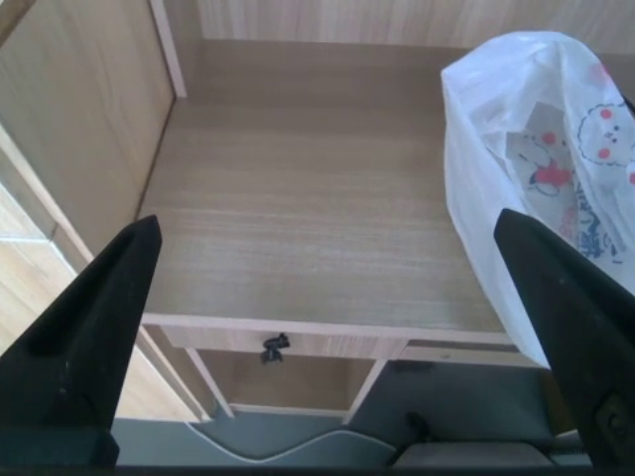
Point (23, 314) appears at a camera distance of 46 cm.
In this photo, of point (267, 94) and point (521, 407), the one closer to the camera is point (267, 94).
Between point (631, 169) and point (434, 110), the nearer to the camera turns out to be point (631, 169).
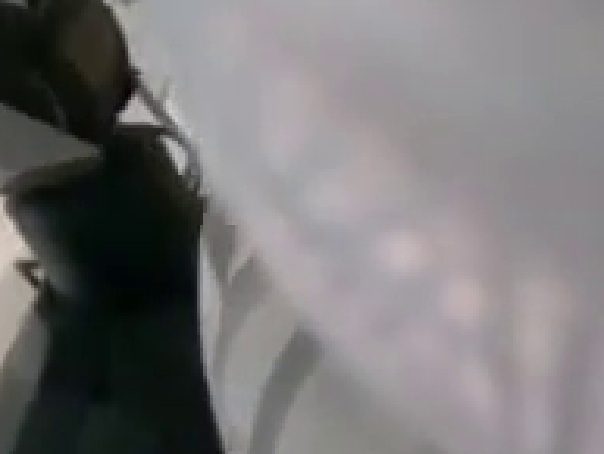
Point (42, 371) appears at a camera distance of 55 cm.
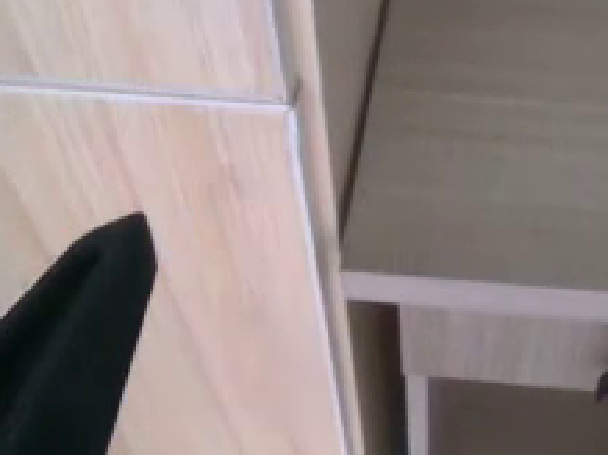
Point (395, 256) appears at a camera distance of 49 cm.
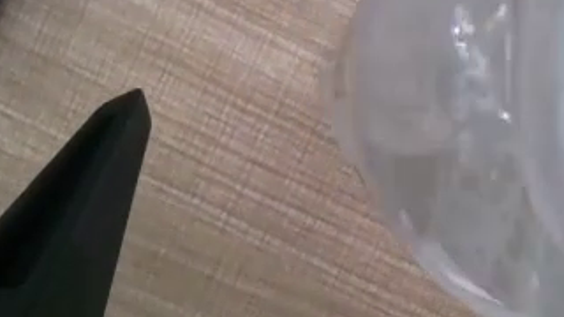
Point (326, 224) appears at a camera distance of 20 cm.
